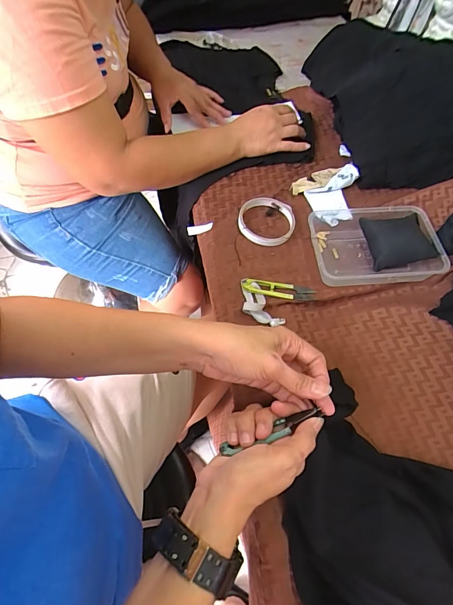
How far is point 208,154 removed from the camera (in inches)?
21.65

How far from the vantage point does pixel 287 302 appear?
464 mm

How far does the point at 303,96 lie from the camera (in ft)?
2.35

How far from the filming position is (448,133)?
1.852 feet

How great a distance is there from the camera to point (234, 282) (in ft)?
1.56

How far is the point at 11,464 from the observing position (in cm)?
23.4

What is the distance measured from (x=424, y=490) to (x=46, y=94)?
60.6 cm

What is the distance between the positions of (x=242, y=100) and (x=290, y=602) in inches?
34.97

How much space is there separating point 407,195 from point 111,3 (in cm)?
57.5

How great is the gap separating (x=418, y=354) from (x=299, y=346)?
8.29 inches

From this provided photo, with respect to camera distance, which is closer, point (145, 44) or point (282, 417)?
point (282, 417)

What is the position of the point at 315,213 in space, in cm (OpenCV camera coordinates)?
(13.2, -13.1, 51.1)

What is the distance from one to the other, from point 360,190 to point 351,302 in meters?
0.22

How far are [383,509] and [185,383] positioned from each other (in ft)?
1.01

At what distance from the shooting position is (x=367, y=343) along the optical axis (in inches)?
18.05

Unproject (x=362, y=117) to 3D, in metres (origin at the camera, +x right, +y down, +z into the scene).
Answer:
(0.219, -0.297, 0.557)

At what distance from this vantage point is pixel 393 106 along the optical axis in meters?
0.55

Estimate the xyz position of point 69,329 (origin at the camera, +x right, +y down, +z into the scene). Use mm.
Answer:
(-149, 25, 327)

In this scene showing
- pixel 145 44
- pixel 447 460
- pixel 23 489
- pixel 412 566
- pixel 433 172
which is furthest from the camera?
pixel 145 44

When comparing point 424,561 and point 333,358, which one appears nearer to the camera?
point 424,561

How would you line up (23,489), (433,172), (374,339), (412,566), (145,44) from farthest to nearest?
(145,44) > (433,172) > (374,339) > (412,566) > (23,489)

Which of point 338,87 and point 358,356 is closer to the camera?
point 358,356

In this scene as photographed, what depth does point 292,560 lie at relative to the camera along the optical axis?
1.116 ft
